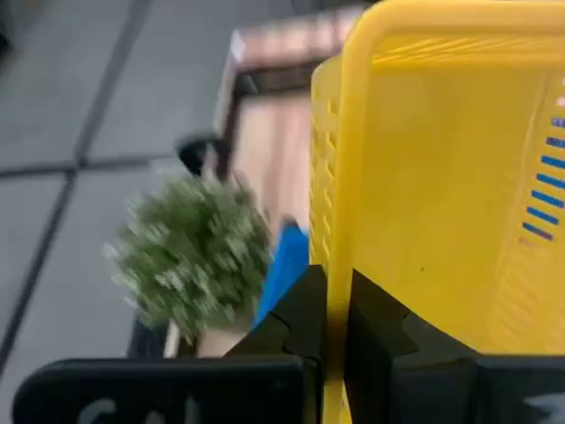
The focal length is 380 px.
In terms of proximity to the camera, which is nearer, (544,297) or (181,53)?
(544,297)

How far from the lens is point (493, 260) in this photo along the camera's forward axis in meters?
0.183

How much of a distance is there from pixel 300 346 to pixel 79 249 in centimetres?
197.5

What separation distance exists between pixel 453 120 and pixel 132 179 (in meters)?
1.929

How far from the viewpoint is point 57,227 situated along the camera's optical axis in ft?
6.217

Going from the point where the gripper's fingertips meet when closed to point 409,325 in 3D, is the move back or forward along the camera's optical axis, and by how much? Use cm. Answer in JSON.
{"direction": "back", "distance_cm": 4.1}

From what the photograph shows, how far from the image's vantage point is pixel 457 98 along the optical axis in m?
0.157

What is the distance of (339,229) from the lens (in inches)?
3.04

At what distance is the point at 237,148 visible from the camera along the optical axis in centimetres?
66.4

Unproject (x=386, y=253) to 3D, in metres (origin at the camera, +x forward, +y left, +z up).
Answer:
(0.177, -0.049, -0.020)

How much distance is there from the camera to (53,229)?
189.9 cm

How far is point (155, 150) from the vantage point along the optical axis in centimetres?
195.7

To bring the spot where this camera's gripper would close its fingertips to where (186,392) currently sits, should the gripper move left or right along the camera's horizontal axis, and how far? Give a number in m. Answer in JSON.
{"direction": "left", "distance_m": 0.022}

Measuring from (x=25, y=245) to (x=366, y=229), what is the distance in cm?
217.9

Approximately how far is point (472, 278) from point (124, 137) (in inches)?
85.24

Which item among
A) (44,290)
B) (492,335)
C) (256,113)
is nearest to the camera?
(492,335)

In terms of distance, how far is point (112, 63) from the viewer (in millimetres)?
2457

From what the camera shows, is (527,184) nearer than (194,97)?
Yes

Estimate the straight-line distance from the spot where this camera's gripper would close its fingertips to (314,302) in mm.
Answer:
30

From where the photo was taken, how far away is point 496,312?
189 mm

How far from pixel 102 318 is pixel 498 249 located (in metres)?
1.675

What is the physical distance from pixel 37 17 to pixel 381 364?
3.902 m

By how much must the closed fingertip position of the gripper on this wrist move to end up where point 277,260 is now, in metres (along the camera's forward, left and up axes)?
(0.215, 0.017, -0.021)

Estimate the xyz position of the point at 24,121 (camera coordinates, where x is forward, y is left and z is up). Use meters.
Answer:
(2.430, 1.636, 0.570)

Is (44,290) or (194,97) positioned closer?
(44,290)

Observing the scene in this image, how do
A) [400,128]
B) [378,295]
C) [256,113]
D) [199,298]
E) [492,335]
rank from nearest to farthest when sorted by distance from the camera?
[378,295] < [400,128] < [492,335] < [199,298] < [256,113]

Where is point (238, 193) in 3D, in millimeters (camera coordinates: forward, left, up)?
(390, 45, 18)
